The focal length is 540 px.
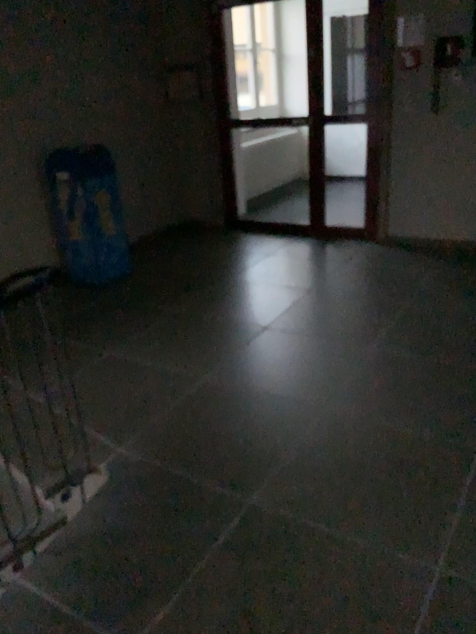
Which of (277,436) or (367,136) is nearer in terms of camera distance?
(277,436)

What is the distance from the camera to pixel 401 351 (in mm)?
2984

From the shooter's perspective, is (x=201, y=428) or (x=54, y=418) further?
(x=201, y=428)

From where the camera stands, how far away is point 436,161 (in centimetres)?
440

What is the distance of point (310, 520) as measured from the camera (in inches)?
75.4

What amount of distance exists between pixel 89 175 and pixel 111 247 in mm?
580

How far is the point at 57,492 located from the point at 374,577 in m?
1.27

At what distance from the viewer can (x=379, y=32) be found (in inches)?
171

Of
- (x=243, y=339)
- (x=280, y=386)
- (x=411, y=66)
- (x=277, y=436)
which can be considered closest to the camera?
(x=277, y=436)

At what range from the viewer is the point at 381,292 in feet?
12.4

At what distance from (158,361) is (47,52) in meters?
2.78

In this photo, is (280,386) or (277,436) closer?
(277,436)

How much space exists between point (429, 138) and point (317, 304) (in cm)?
183

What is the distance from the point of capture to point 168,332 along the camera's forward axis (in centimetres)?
349

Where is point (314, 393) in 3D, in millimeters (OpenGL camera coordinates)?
(389, -418, -2680)

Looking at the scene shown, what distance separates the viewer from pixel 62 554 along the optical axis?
189cm

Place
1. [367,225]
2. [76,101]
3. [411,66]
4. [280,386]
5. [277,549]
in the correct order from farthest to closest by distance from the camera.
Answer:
1. [367,225]
2. [76,101]
3. [411,66]
4. [280,386]
5. [277,549]

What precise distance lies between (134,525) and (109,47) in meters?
4.33

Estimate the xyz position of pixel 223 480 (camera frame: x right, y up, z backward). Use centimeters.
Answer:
(-6, -69, -216)

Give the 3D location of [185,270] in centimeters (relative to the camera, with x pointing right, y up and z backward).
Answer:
(-43, 34, -454)

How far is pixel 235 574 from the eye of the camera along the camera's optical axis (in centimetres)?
174

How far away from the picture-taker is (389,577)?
1.68 metres

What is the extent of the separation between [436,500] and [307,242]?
3295 millimetres
